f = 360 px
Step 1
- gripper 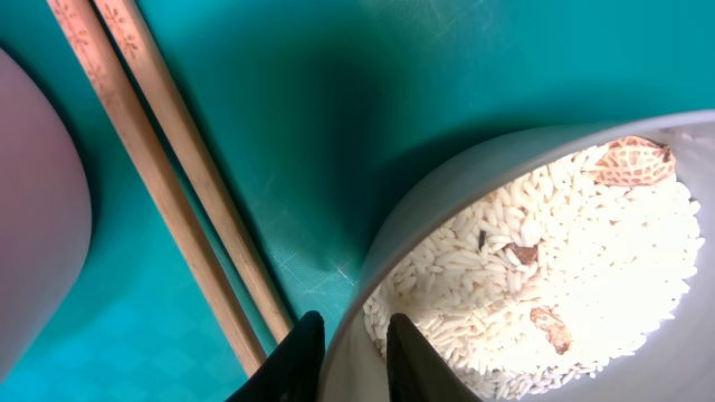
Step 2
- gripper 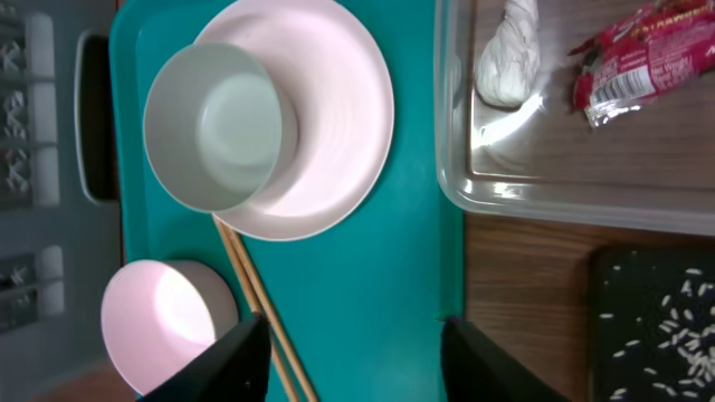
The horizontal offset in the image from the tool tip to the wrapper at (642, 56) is 16.9 centimetres right.
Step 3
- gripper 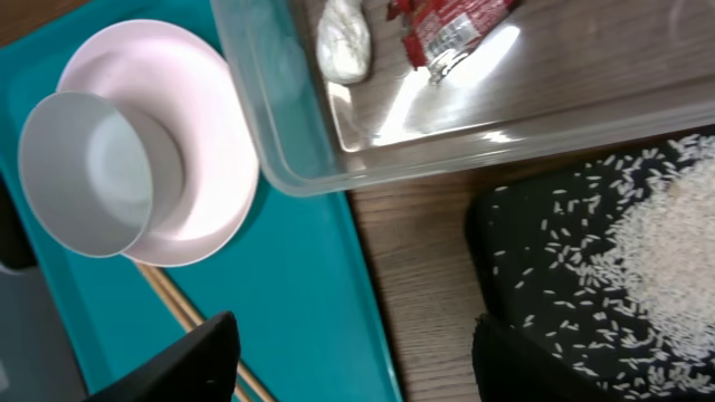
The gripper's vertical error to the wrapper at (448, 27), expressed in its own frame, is 7.6 centimetres up.
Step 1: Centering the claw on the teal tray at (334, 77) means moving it 0.5 centimetres left and 6.1 centimetres up.
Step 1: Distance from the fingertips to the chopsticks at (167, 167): 6.7 centimetres.
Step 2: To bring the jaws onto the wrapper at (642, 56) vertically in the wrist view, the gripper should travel 6.0 centimetres up.
